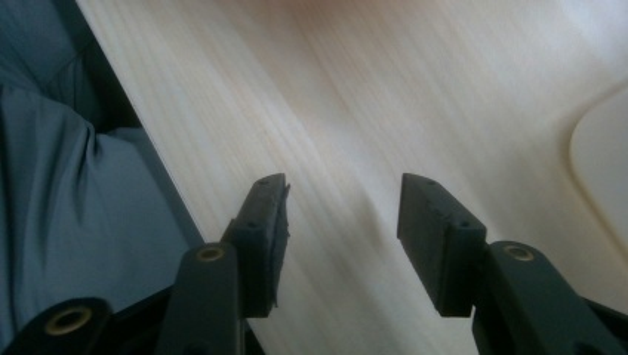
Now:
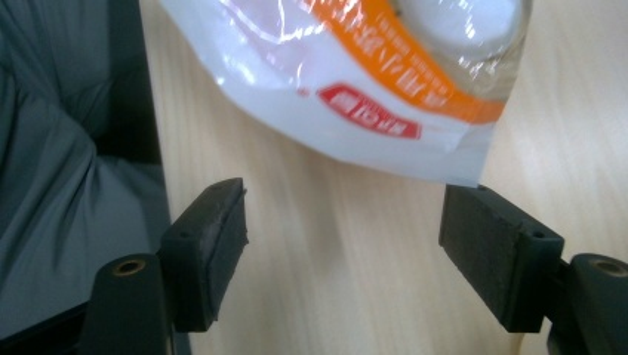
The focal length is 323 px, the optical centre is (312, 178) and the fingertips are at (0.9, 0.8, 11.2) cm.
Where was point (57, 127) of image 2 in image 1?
[41, 109]
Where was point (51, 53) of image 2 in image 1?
[12, 47]
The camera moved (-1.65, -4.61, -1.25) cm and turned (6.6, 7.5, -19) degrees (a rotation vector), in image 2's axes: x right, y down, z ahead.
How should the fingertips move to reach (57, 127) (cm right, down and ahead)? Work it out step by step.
Same point in image 1: (41, 109)
Lens distortion: small
Corrected for the turn = (41, 109) rotated by (-6.6, -7.5, 19) degrees = (9, 42)
Parallax in y = 42 − 127 = -85 px
Pixels from centre = 42 − 178 = -136 px
Depth = (focal length × move down − pixels from centre × move ahead) / parallax = (323 × (-4.61) − (-136) × (-1.25)) / (-85) = (-1489.03 − 170) / (-85) = -1659.03 / (-85) = 19.5 cm
Right of the camera ≈ -15.6 cm
Down from the camera ≈ -3.1 cm
Offset = (right, down, depth) − fingertips = (-15.6, -3.1, 19.5) − (0.9, 0.8, 11.2) = (-16.5, -3.9, 8.3) cm
Is that point where the fingertips would close? no
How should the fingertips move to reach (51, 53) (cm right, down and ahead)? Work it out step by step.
Same point in image 1: (12, 47)
Lens distortion: small
Corrected for the turn = (12, 47) rotated by (-6.6, -7.5, 19) degrees = (6, -28)
Parallax in y = -28 − 53 = -81 px
Pixels from centre = -28 − 178 = -206 px
Depth = (focal length × move down − pixels from centre × move ahead) / parallax = (323 × (-4.61) − (-206) × (-1.25)) / (-81) = (-1489.03 − 257.5) / (-81) = -1746.53 / (-81) = 21.6 cm
Right of the camera ≈ -17.7 cm
Down from the camera ≈ -8.5 cm
Offset = (right, down, depth) − fingertips = (-17.7, -8.5, 21.6) − (0.9, 0.8, 11.2) = (-18.6, -9.3, 10.4) cm
Is that point where the fingertips would close? no
